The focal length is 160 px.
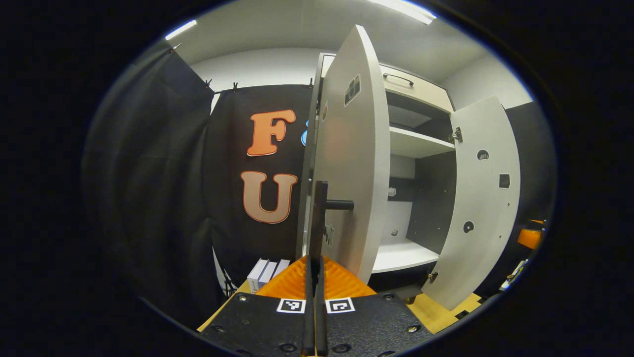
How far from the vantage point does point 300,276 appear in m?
0.100

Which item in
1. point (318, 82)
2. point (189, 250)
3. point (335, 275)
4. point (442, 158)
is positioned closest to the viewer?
point (335, 275)

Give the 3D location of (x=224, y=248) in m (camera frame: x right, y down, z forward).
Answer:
(-0.597, 0.503, 0.832)

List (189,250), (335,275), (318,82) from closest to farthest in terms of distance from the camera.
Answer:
(335,275) → (318,82) → (189,250)

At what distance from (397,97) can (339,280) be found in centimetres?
58.2

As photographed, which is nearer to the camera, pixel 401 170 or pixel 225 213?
pixel 401 170

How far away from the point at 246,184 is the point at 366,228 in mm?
846

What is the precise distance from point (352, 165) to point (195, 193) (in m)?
0.966

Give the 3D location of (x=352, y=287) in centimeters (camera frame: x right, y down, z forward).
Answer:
(2.6, 8.2, 8.3)

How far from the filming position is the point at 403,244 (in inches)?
22.27

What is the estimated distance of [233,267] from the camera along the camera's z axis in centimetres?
83.9

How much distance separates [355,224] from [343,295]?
0.073 m

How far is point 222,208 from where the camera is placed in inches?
32.95

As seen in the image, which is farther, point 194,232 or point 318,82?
point 194,232

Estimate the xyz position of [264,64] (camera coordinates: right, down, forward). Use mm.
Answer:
(-432, -1127, 948)

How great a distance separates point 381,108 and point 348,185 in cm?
8.9

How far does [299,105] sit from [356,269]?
39.25 inches

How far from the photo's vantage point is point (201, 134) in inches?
31.34

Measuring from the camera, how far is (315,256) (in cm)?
12.6

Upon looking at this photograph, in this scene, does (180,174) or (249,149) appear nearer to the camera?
(180,174)

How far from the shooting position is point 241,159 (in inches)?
33.52

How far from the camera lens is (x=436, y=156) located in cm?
50.7

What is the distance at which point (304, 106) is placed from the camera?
883 millimetres
